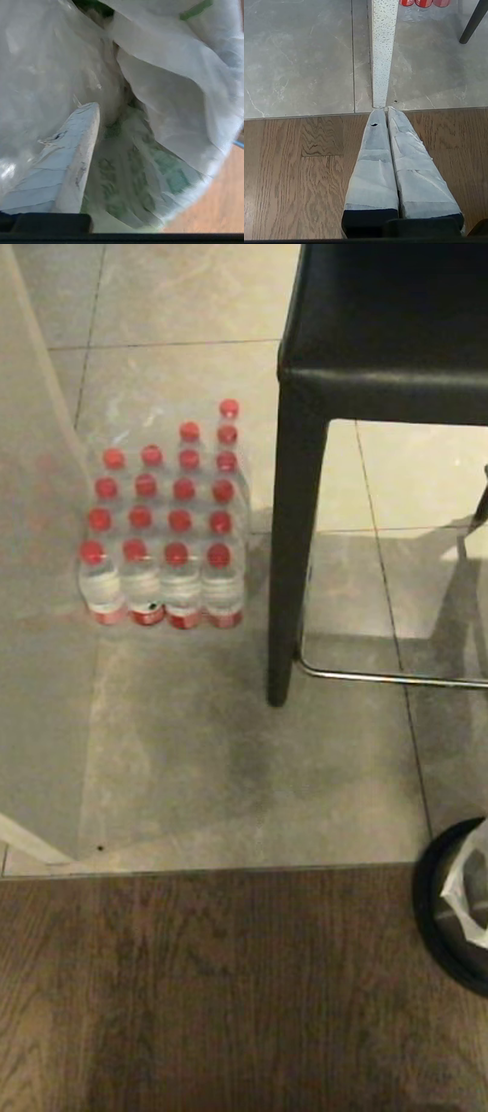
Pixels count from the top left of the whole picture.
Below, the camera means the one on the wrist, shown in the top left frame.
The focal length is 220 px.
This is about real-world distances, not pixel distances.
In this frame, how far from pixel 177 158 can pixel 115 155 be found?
0.073 meters

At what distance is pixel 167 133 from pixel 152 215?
62 mm

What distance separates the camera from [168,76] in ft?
0.534

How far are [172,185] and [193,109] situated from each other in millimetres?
58

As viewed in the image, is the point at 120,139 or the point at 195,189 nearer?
the point at 195,189

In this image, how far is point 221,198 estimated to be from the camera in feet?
2.234

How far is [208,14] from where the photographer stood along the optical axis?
12.4 cm

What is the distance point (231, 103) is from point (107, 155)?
0.431ft

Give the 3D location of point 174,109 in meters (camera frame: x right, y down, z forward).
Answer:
(0.040, -0.009, 0.164)

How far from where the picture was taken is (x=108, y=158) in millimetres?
221

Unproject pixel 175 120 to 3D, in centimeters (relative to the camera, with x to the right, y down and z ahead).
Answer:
(4.1, -0.1, 16.3)

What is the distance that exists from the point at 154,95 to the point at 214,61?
0.057 meters

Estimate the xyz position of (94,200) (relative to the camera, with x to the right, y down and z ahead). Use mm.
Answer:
(-21, 62, 179)

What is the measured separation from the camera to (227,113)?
0.135 metres

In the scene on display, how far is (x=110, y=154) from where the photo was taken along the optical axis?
22.3 cm

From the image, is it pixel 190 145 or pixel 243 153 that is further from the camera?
pixel 243 153

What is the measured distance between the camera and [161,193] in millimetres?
162

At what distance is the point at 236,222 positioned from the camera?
759 millimetres

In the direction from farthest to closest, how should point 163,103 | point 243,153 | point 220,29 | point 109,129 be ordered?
point 243,153 > point 109,129 > point 163,103 > point 220,29

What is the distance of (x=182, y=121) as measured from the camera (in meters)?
0.160

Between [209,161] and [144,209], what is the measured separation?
60mm

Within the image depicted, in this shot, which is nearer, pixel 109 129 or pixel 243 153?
pixel 109 129

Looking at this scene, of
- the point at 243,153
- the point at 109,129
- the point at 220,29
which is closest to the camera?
the point at 220,29
